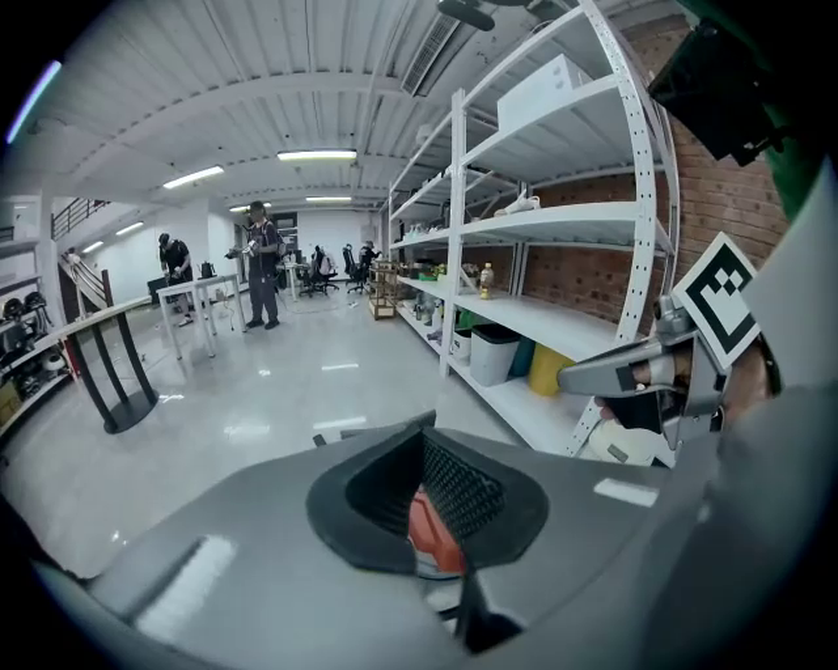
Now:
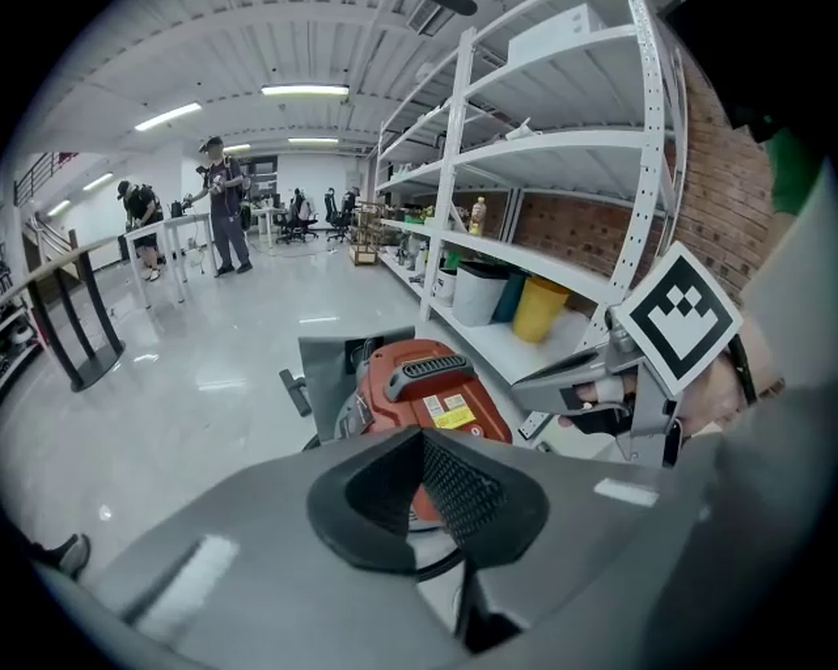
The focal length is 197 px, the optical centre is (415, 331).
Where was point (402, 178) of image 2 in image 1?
[414, 240]
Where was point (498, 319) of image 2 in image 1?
[514, 375]
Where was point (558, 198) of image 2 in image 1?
[561, 248]
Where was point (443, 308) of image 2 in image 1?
[460, 367]
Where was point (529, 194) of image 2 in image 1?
[533, 247]
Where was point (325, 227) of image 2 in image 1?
[344, 278]
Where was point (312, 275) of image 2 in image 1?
[335, 332]
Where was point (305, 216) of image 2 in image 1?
[326, 271]
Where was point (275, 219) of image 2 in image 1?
[298, 274]
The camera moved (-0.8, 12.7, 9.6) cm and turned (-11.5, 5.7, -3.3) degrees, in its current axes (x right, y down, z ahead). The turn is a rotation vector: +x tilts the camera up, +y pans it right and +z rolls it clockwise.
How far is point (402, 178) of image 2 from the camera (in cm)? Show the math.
In image 1: (414, 240)
Lens distortion: too large to triangulate
Estimated depth ≈ 148.0 cm
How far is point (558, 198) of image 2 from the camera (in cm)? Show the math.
In image 1: (561, 248)
Lens distortion: too large to triangulate
Estimated depth ≈ 93.2 cm
